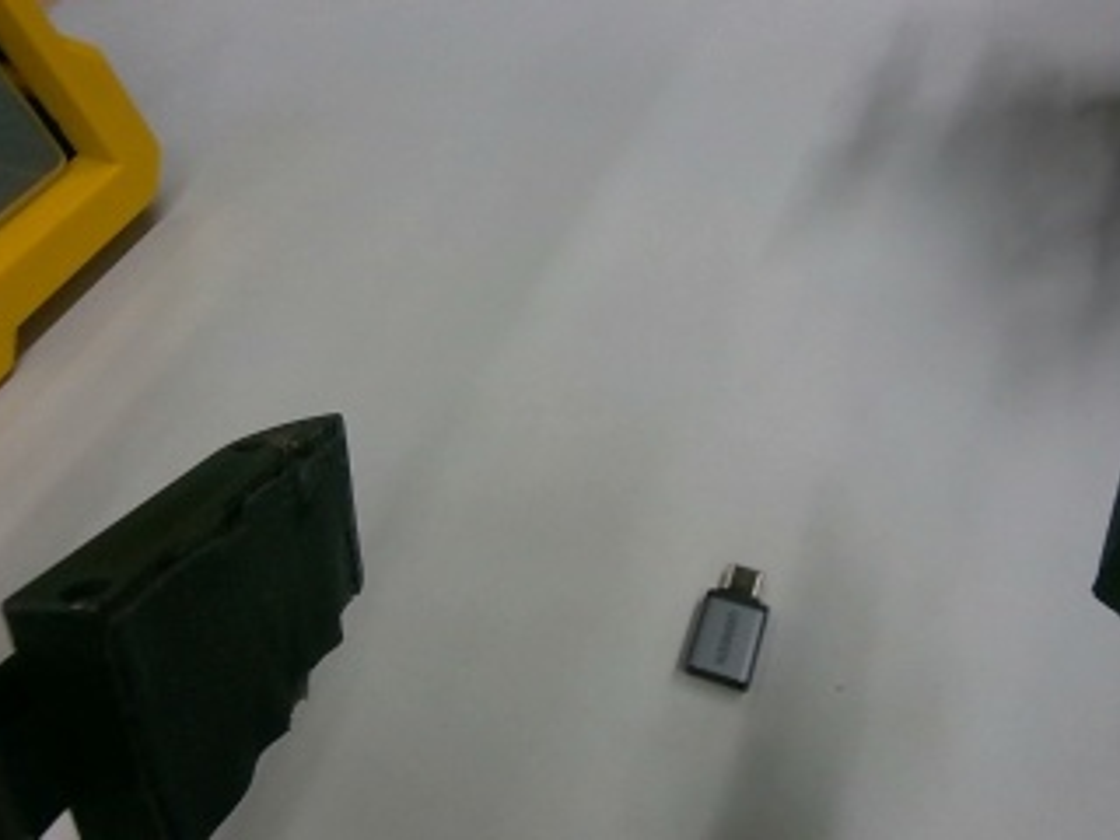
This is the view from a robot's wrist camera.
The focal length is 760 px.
the small grey adapter measured width ... 1.6 centimetres
the small grey adapter depth ... 16.3 centimetres
